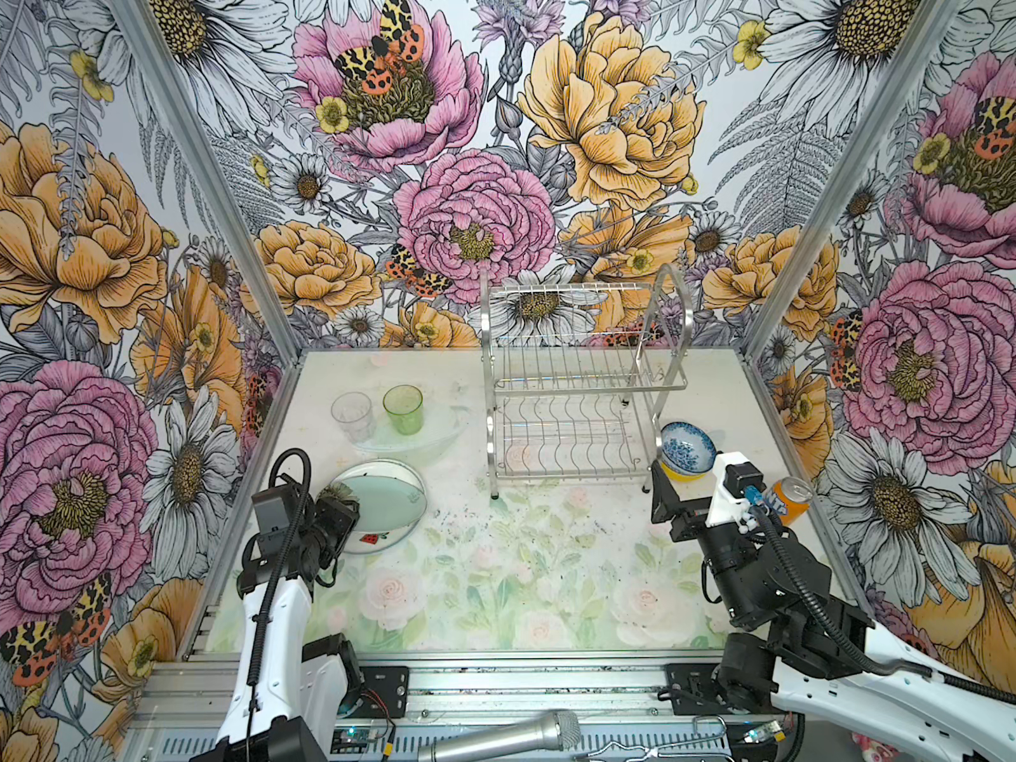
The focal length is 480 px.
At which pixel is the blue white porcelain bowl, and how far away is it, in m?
(685, 447), 1.006 m
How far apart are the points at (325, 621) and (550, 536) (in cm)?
42.3
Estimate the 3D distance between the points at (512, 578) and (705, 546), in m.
0.396
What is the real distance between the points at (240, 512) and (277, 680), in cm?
64.3
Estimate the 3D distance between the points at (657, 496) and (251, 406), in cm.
90.2
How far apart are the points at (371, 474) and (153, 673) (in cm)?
46.2
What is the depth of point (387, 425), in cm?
106.6
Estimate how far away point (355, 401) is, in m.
1.028
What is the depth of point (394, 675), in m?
0.765
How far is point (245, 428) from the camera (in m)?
1.062
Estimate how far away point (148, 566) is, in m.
0.772
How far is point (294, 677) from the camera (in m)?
0.483
